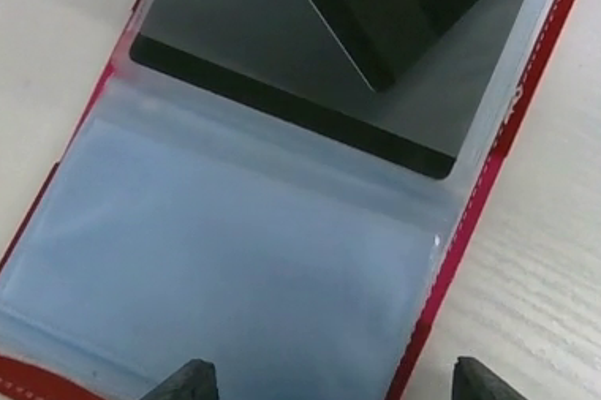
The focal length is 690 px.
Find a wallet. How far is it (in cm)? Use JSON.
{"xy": [244, 233], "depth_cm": 17.0}
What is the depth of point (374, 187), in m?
0.166
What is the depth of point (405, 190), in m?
0.164
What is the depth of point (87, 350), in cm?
16.9
